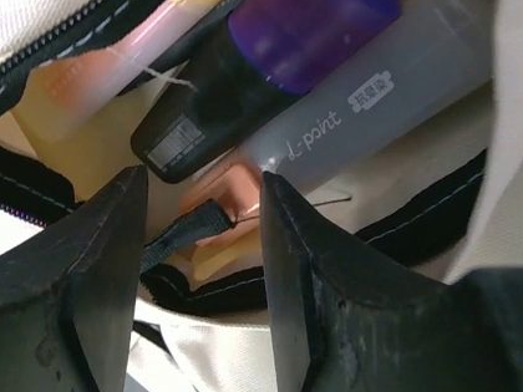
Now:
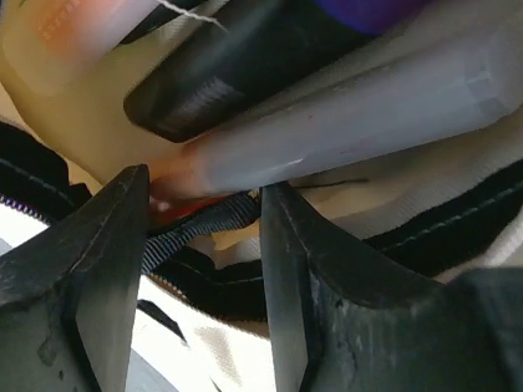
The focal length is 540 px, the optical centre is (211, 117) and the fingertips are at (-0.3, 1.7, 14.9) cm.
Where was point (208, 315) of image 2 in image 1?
[191, 324]
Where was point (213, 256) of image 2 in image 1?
[186, 273]
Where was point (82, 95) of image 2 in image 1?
[83, 138]
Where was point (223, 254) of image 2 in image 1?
[196, 270]
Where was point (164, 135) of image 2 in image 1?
[159, 173]
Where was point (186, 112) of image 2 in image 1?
[172, 152]
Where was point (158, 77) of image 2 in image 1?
[146, 125]
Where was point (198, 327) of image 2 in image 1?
[180, 341]
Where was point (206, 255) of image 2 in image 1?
[180, 272]
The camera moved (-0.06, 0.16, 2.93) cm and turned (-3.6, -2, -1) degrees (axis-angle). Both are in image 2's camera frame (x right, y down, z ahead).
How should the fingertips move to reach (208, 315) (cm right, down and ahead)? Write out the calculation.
Same point in image 1: (191, 324)
Lens distortion: small
Corrected for the turn = (191, 324) rotated by (3.6, 2, 1) degrees = (207, 286)
Parallax in y = 286 - 315 = -29 px
Pixels from centre = 286 - 117 = 169 px
Depth = (focal length * move down - pixels from centre * move ahead) / parallax = (540 * 0.16 - 169 * 2.93) / (-29) = (86.4 - 495.17) / (-29) = -408.77 / (-29) = 14.1 cm
Right of the camera = (x - centre x) * depth / focal length = (208 - 211) * 14.1 / 540 = -0.1 cm
Down from the camera = (y - centre y) * depth / focal length = (315 - 117) * 14.1 / 540 = 5.2 cm
From the fingertips = (right, down, depth) - fingertips = (-0.1, 5.2, 14.1) - (-0.3, 1.7, 14.9) = (0.2, 3.5, -0.8) cm
Between the fingers? maybe
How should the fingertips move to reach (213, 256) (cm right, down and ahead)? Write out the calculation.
Same point in image 1: (186, 273)
Lens distortion: too large to triangulate
Depth by eye ≈ 14.6 cm
Right of the camera = (x - centre x) * depth / focal length = (213 - 211) * 14.6 / 540 = 0.1 cm
Down from the camera = (y - centre y) * depth / focal length = (256 - 117) * 14.6 / 540 = 3.8 cm
From the fingertips = (right, down, depth) - fingertips = (0.1, 3.8, 14.6) - (-0.3, 1.7, 14.9) = (0.4, 2.1, -0.3) cm
Between the fingers? maybe
